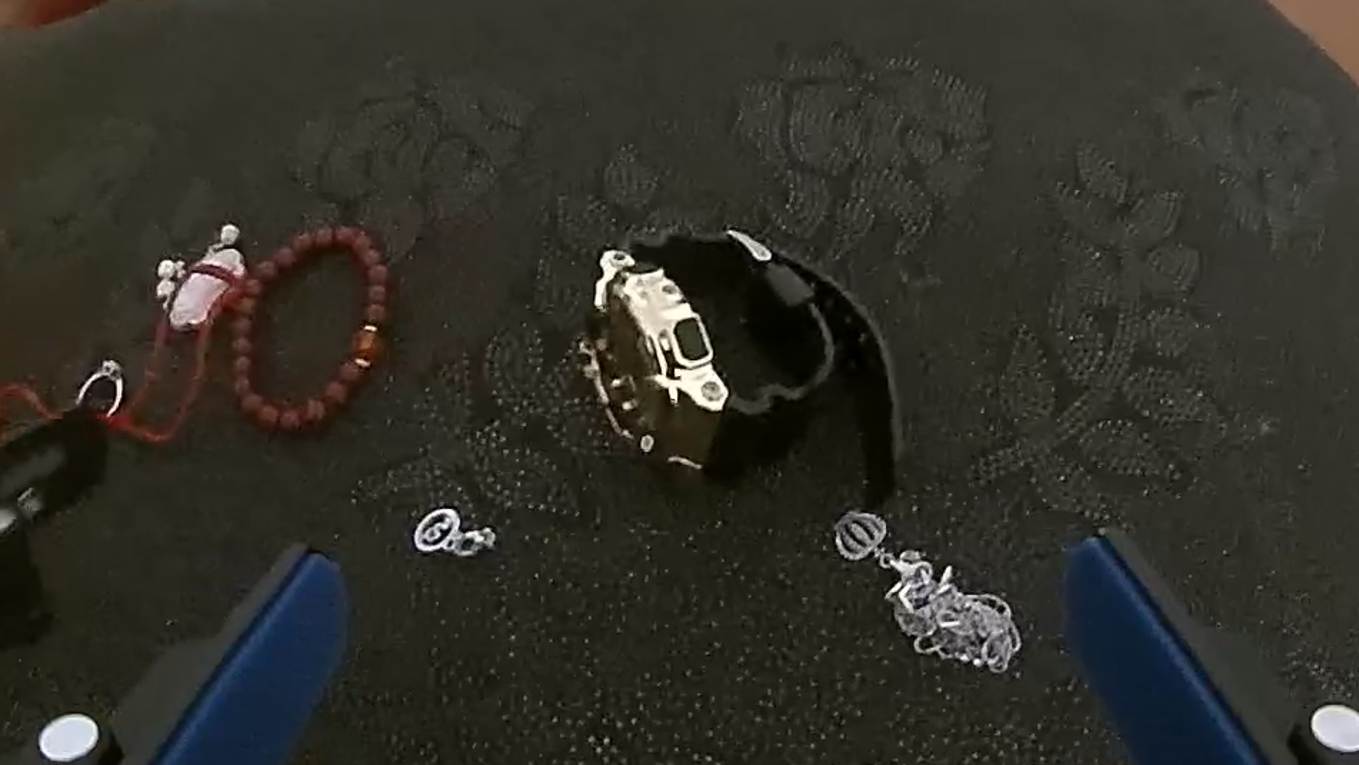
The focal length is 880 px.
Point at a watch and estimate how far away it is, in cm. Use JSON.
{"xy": [659, 376], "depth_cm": 19.2}
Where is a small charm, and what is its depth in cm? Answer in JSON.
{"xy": [945, 621], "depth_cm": 19.1}
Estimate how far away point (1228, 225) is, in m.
0.270
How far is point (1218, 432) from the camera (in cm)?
22.3
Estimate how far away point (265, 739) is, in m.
0.081
